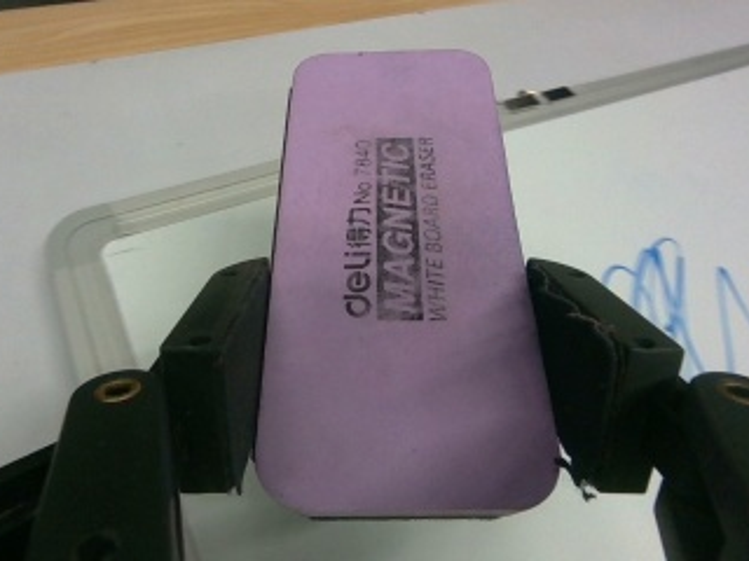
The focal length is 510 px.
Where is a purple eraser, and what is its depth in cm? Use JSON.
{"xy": [408, 431], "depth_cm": 8.2}
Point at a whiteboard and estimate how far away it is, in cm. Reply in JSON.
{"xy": [677, 185], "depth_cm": 24.3}
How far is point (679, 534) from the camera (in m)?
0.065
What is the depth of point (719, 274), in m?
0.213
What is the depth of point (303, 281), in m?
0.093
